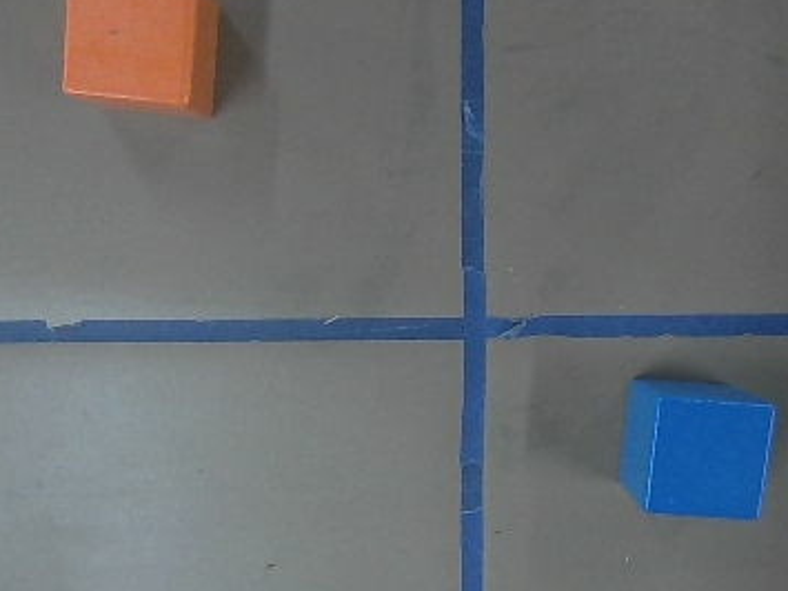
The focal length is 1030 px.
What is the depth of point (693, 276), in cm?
45.8
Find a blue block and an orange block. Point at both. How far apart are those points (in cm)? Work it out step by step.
Blue block: at (695, 436), depth ≈ 42.1 cm
Orange block: at (143, 29), depth ≈ 39.1 cm
Gap in the image plane ≈ 26.9 cm
Depth gap = 42.1 − 39.1 = 3.0 cm
Straight-line distance = √(gap in the image plane² + depth gap²) = √(26.9² + 3.0²) = 27.1 cm
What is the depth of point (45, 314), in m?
0.457
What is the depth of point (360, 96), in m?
0.444
